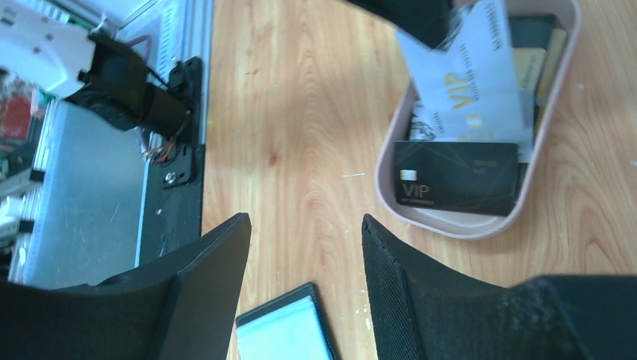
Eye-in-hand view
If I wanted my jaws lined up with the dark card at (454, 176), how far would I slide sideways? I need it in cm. 11.1 cm to the right
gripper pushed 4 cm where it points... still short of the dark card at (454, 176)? yes
